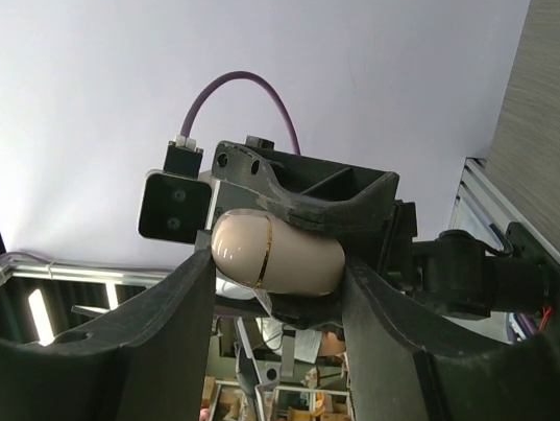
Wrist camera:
Tell me the distance from the camera to the case at [278, 253].
A) 2 inches
B) 3 inches
C) 1 inch
D) 5 inches
D
Tell me the distance from the camera to pixel [142, 372].
A) 1 inch
B) 3 inches
B
Tell me the distance from the camera to pixel [157, 337].
A) 3 inches
B) 2 inches
C) 5 inches
A
